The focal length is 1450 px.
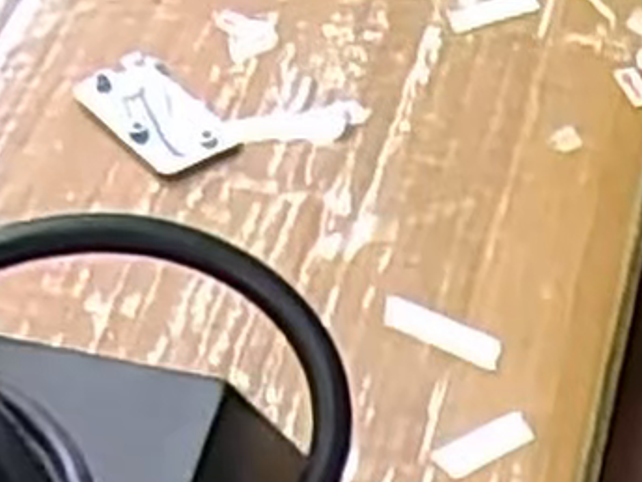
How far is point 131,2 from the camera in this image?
0.321 meters

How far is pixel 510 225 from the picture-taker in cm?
27.9

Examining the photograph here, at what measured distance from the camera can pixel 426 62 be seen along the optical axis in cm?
30.4

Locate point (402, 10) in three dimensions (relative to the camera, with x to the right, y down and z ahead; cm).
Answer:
(1.8, -5.0, 31.1)

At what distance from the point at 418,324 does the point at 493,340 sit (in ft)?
0.046

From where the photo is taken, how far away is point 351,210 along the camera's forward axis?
0.281 meters

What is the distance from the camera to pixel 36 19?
321 millimetres

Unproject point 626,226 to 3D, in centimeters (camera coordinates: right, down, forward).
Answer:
(5.9, -0.3, 27.7)

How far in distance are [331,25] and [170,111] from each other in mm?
39

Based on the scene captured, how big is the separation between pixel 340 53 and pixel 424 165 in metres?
0.033

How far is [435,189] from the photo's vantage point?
0.284 metres

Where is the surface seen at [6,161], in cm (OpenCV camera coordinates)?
(-6.3, -1.6, 29.6)

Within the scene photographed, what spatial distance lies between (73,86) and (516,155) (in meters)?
0.093

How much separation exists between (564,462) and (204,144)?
97mm

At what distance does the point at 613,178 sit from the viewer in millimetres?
282

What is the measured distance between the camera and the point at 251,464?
21.4cm

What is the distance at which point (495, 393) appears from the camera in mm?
256

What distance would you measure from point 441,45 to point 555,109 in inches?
1.13
